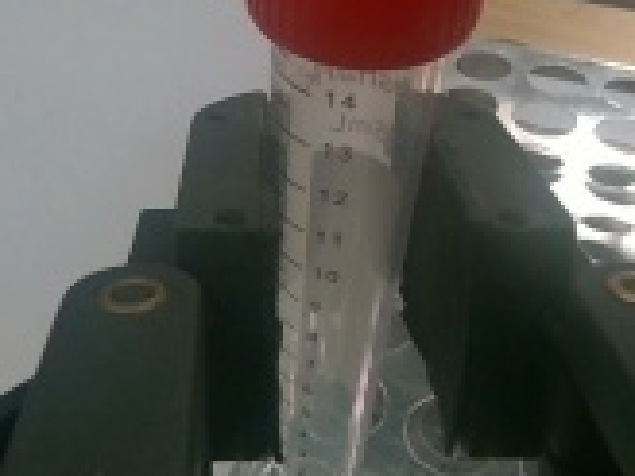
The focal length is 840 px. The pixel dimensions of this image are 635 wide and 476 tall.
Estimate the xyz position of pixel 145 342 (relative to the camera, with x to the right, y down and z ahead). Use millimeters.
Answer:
(-13, 8, 64)

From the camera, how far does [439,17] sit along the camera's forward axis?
0.062 m

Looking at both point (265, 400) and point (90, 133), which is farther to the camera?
point (90, 133)

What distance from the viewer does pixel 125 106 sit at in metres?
0.376

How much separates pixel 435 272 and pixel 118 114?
31.0 cm

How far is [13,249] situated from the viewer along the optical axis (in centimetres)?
31.1

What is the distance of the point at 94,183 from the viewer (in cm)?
33.8

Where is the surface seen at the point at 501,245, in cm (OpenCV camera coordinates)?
(1.6, 0.1, 7.5)

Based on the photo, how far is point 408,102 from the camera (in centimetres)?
7.0

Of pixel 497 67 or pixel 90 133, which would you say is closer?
pixel 497 67

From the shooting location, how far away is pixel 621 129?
0.830 feet

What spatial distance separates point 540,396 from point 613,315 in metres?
0.016

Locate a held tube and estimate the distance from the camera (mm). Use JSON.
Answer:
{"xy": [346, 156], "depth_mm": 73}

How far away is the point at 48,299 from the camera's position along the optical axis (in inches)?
11.57

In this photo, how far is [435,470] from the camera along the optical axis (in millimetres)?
171

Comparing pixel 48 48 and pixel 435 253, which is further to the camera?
pixel 48 48

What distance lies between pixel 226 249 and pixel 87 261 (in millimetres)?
247
